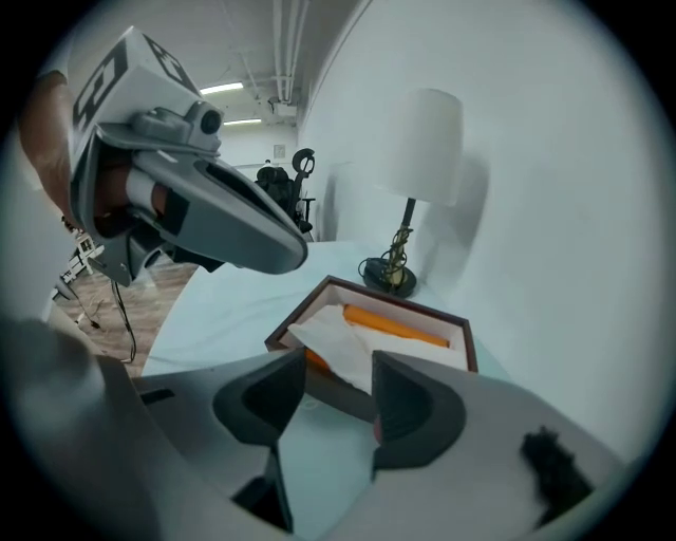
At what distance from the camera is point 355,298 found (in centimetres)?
21.4

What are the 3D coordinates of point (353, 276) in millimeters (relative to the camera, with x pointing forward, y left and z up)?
(399, -39, -22)

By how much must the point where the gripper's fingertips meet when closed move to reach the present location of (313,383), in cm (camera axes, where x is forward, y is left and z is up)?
(3.3, 1.8, -6.4)

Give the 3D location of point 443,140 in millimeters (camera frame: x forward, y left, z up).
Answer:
(164, -149, 180)

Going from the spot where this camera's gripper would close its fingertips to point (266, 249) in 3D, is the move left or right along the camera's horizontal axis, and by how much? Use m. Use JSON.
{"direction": "left", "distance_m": 0.029}

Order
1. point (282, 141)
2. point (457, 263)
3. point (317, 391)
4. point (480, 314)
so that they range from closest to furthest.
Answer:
1. point (317, 391)
2. point (480, 314)
3. point (457, 263)
4. point (282, 141)

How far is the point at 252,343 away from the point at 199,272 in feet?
0.977

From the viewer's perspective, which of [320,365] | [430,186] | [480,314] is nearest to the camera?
[320,365]

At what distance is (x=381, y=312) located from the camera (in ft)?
0.654

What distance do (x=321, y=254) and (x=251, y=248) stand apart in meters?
0.417

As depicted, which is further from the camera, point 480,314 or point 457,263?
point 457,263

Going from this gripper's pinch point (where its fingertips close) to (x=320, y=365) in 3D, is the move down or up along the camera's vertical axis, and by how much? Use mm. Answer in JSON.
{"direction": "down", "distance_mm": 32}

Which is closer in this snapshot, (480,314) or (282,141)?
(480,314)

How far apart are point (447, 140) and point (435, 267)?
0.904 ft

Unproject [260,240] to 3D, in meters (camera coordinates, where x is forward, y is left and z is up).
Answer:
(0.071, 0.037, 0.013)

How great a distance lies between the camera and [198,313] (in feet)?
0.822

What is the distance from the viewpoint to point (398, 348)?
0.142 meters

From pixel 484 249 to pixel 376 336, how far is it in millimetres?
267

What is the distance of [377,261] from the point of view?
0.377 metres

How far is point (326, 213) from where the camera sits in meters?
1.298

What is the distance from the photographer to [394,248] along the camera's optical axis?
329 mm

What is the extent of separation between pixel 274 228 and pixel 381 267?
307mm

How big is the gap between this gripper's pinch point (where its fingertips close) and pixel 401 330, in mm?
106

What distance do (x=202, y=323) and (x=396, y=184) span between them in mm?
410

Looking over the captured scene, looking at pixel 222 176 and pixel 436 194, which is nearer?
pixel 222 176

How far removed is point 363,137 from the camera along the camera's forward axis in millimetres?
619

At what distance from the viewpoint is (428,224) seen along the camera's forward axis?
36.4cm
